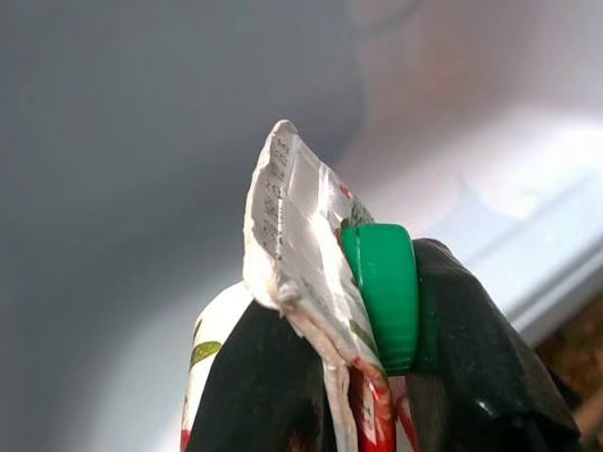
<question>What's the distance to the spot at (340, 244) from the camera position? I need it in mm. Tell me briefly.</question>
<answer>Around 82 mm.</answer>
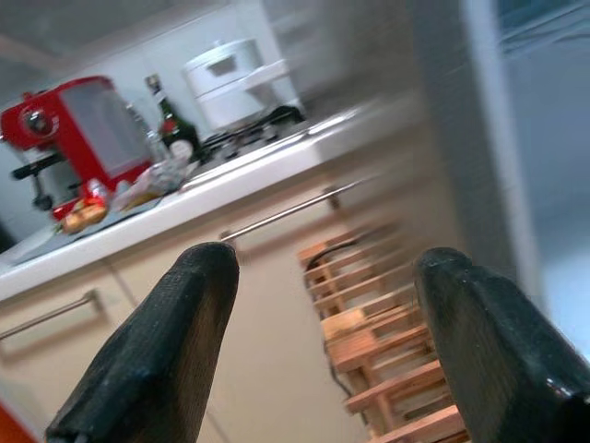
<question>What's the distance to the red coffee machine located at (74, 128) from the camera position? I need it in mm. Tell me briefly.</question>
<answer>Around 844 mm.</answer>
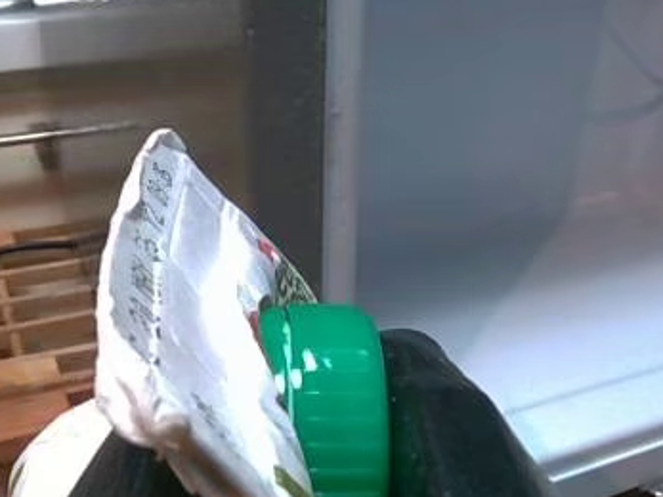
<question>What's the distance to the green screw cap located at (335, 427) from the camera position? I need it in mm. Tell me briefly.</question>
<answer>Around 72 mm.</answer>
